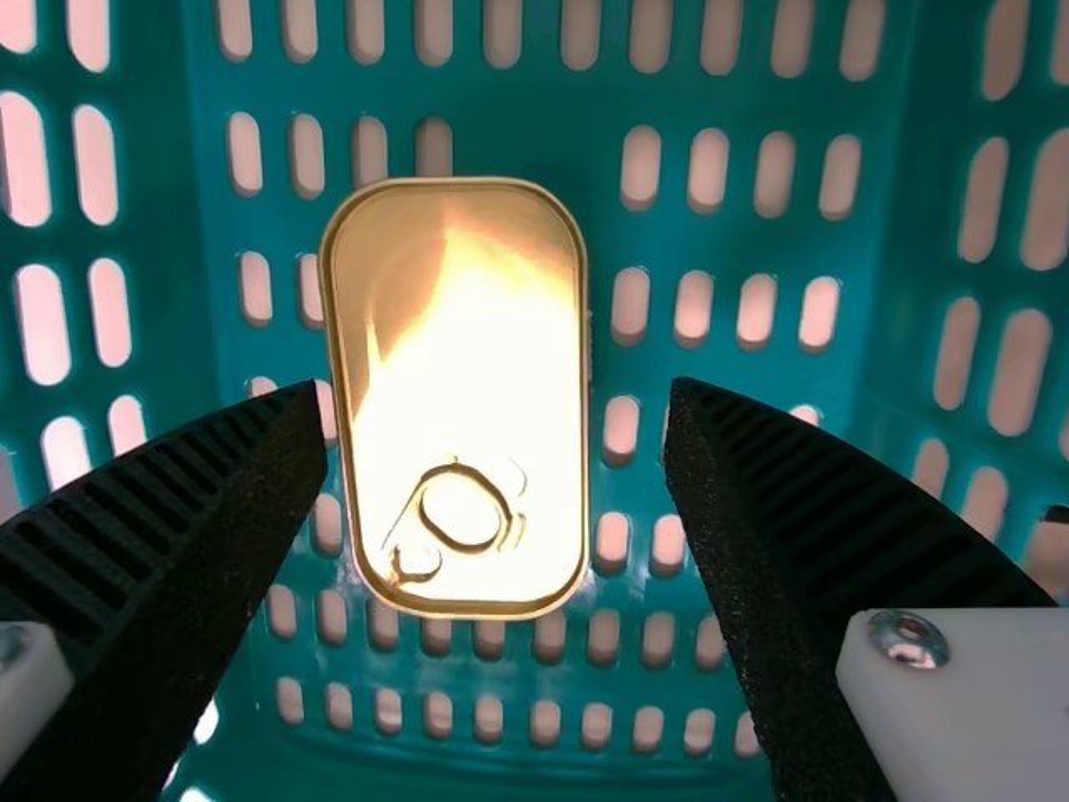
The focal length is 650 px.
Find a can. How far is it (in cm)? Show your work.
Position in the image: (460, 378)
Edge pixels: (454, 177), (454, 619)
Span in the image = 619 - 177 = 442 px
Actual span: about 10.3 cm
Depth = focal length * actual span / span in the image = 650 * 10.3 / 442 = 15.1 cm
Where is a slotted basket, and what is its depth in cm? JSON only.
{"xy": [734, 101], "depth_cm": 17.2}
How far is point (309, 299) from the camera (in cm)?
19.2
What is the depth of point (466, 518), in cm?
15.5
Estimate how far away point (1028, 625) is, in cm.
6.8
